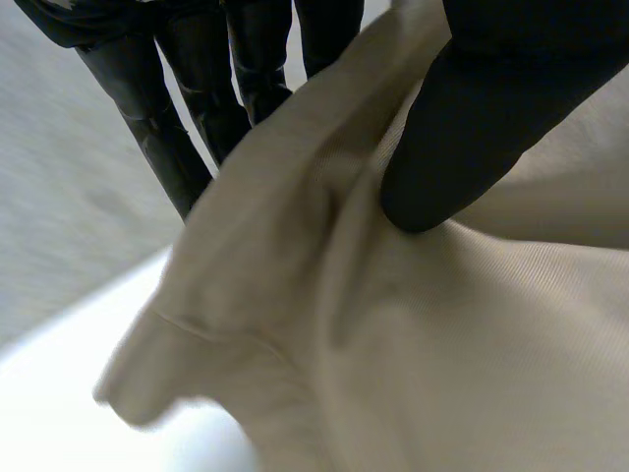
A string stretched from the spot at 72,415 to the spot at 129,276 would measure 0.292 meters.
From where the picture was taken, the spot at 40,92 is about 0.483 meters away.
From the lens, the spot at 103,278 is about 0.537 meters away.
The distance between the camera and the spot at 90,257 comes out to 0.525 meters.
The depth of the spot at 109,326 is 0.387 meters.
